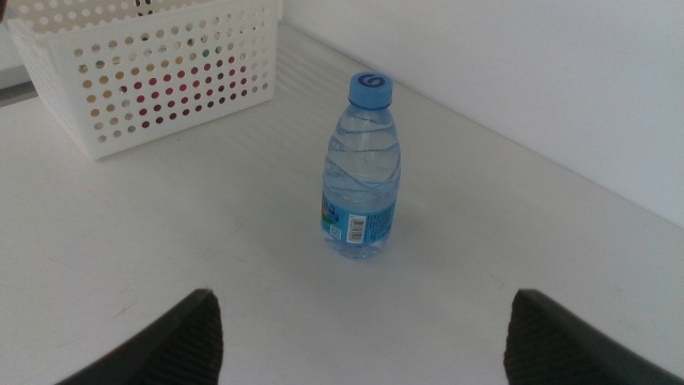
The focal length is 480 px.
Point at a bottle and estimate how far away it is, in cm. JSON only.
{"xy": [361, 170], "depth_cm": 37.0}
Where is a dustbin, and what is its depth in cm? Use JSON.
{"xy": [160, 74], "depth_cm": 50.2}
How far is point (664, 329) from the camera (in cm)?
39.5
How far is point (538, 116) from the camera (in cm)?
57.4
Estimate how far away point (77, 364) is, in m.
0.345
